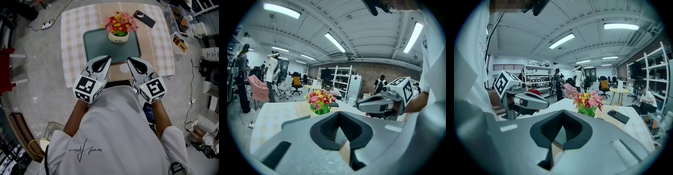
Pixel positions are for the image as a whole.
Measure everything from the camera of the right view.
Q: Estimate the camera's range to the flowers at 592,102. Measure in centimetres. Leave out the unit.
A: 19.6
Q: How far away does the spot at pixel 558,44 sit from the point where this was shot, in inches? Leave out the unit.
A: 72.4
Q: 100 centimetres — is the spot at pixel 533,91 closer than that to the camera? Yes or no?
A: No.
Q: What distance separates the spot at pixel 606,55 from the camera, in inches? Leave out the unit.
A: 124.7
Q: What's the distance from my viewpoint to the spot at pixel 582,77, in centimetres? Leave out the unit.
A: 182.2
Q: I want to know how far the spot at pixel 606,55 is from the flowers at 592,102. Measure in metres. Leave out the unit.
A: 5.246
